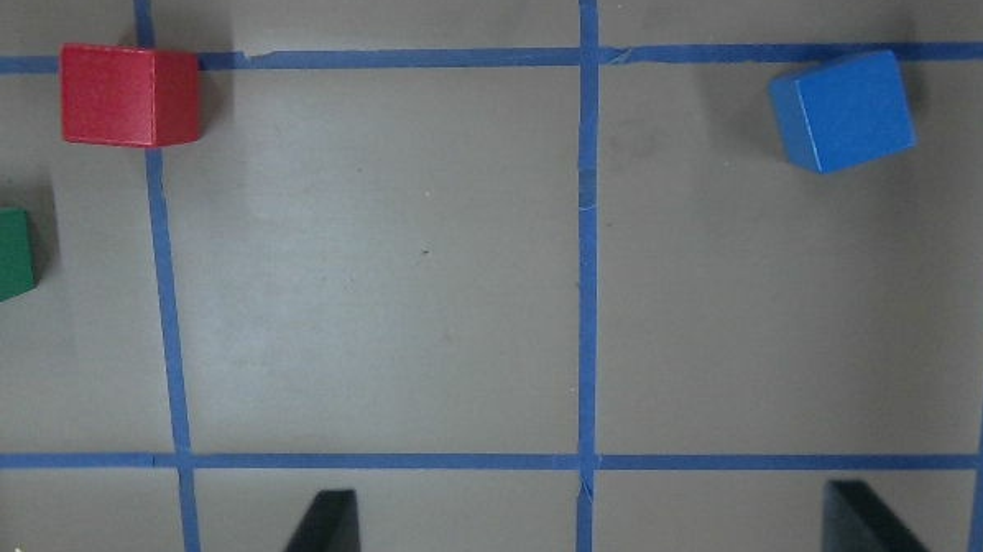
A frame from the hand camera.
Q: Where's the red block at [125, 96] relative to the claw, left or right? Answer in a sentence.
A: In the photo, the red block at [125, 96] is found to the left of the gripper.
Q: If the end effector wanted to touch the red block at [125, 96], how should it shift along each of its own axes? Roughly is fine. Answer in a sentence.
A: The hand-frame displacement from the fingertips to the red block at [125, 96] is 21 cm left, 10 cm up and 23 cm forward.
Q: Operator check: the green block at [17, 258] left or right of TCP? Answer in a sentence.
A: Relative to my fingers, the green block at [17, 258] is on my left.
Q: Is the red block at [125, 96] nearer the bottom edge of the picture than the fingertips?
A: Nope.
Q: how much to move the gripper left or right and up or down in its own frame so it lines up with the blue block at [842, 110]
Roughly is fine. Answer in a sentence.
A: The in-plane displacement from the gripper axis to the blue block at [842, 110] amounts to 14 cm right and 9 cm up.
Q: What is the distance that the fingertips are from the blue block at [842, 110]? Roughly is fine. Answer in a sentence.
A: From the fingertips, the distance to the blue block at [842, 110] comes to 28 cm.
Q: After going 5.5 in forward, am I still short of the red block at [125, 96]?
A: yep
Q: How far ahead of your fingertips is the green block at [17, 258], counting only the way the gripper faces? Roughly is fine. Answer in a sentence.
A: The approach-axis offset between the TCP and the green block at [17, 258] is 27 cm.
